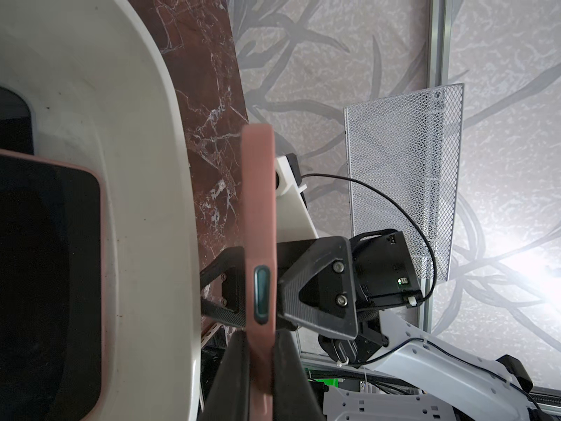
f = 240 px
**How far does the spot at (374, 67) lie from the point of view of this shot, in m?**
About 0.514 metres.

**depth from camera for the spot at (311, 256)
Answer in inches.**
It's 6.1 inches away.

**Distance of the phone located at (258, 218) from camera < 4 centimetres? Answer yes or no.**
No.

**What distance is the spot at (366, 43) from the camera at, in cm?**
Looks like 50.3 centimetres.

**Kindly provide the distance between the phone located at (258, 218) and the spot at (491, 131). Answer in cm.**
That's roughly 62.3 centimetres.

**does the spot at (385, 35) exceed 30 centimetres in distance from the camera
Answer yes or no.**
Yes.

